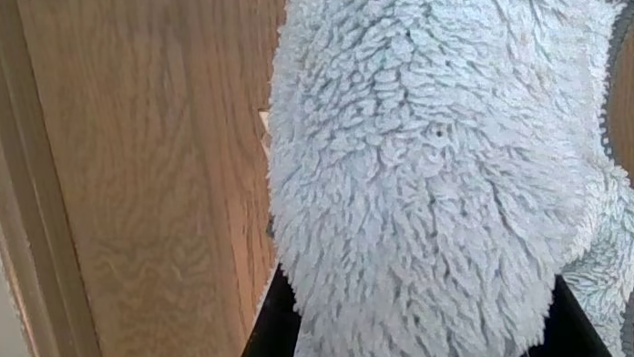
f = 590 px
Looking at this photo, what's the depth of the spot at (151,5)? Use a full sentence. From the lens, the spot at (151,5) is about 0.452 m away.
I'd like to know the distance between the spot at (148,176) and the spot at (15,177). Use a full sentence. The spot at (148,176) and the spot at (15,177) are 0.096 m apart.
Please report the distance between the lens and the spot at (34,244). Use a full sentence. Looking through the camera, the spot at (34,244) is about 0.466 m away.
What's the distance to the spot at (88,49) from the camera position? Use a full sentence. The depth of the spot at (88,49) is 0.466 m.
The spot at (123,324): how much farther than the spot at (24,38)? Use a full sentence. The offset in depth of the spot at (123,324) relative to the spot at (24,38) is 0.092 m.
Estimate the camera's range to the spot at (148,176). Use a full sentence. The spot at (148,176) lies at roughly 0.500 m from the camera.
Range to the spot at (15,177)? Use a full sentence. Along the camera's viewing axis, the spot at (15,177) is 0.449 m out.
